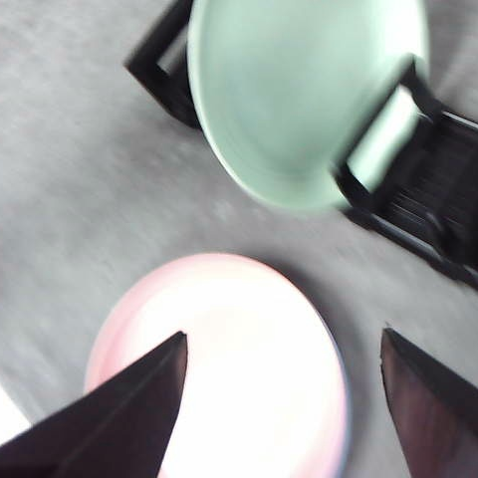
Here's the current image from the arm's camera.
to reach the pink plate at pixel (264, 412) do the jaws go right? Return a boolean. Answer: False
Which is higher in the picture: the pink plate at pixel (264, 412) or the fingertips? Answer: In the picture, the fingertips appear higher than the pink plate at pixel (264, 412).
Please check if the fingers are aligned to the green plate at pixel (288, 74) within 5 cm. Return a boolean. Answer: False
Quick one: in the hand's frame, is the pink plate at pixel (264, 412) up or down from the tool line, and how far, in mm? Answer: Move 174 mm down.
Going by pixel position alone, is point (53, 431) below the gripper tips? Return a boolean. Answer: True.
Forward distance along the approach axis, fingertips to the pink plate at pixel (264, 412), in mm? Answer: Looks like 165 mm.
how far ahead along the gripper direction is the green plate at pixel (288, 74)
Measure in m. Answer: Approx. 0.25 m.
